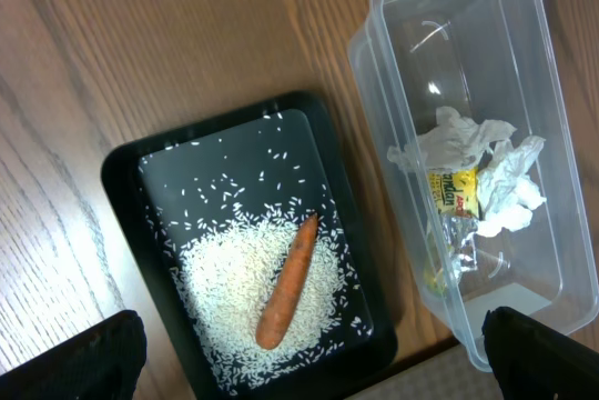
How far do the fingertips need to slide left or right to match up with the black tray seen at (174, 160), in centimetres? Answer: left: 12.2 centimetres
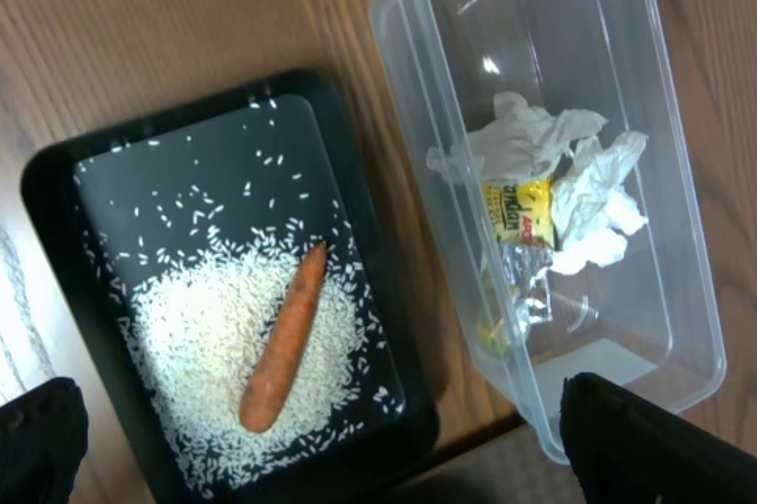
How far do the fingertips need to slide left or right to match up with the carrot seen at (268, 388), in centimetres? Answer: left: 3.1 centimetres
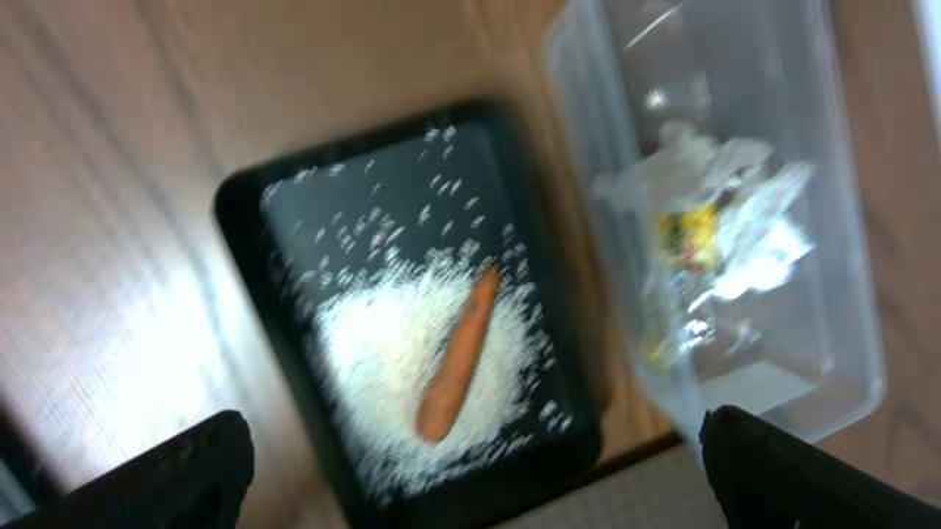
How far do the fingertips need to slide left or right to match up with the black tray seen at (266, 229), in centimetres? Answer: left: 13.7 centimetres
